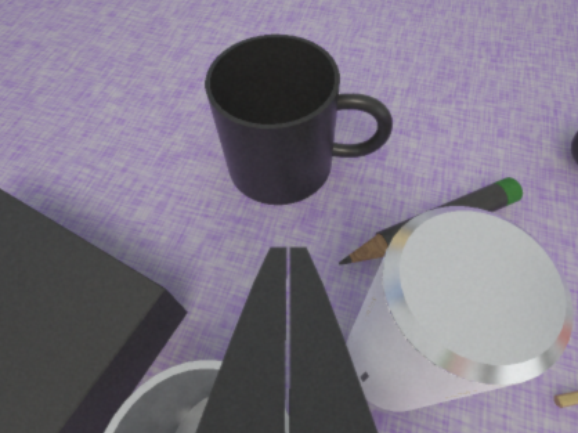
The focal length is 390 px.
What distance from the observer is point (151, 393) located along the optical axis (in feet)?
0.509

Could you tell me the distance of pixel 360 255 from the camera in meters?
0.247

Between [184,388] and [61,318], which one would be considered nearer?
[184,388]

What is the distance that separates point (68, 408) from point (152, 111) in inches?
9.11

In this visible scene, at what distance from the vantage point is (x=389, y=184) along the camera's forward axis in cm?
28.6

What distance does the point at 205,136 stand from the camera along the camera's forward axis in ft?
1.031

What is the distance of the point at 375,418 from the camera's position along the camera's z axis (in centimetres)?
21.5

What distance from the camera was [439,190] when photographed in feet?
0.926

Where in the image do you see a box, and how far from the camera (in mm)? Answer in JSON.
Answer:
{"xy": [33, 334], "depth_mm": 196}

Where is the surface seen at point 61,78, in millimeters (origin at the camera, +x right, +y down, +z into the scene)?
(-208, -127, 353)

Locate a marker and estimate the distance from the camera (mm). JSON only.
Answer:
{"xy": [479, 199], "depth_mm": 257}

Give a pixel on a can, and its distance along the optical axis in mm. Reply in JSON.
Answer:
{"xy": [459, 310], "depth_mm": 107}

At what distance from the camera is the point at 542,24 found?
36.7 centimetres

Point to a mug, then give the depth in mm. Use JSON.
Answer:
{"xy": [277, 96], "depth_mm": 291}

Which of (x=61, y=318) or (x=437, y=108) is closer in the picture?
(x=61, y=318)

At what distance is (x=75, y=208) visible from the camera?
0.286m

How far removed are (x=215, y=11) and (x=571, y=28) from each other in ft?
1.139

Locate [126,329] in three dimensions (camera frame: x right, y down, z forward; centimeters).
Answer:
(-8.0, 5.5, 19.5)

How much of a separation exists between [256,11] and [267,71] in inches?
6.46

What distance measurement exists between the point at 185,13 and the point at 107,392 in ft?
1.167
